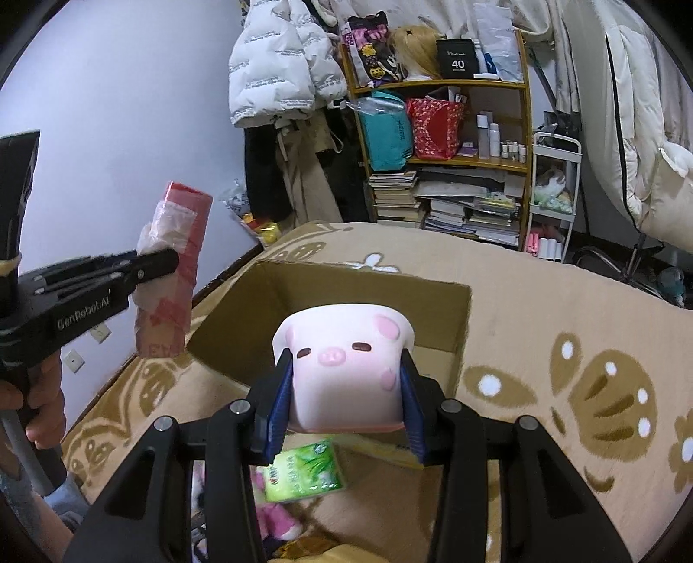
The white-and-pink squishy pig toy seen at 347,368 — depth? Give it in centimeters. 9.6 cm
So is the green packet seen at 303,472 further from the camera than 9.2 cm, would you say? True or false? true
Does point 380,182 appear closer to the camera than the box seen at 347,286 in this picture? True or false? false
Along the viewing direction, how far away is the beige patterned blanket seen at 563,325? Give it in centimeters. 27.3 cm
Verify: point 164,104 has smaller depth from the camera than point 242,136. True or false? true
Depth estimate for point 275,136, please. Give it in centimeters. 93.6 cm
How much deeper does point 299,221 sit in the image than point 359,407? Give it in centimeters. 112.2 cm
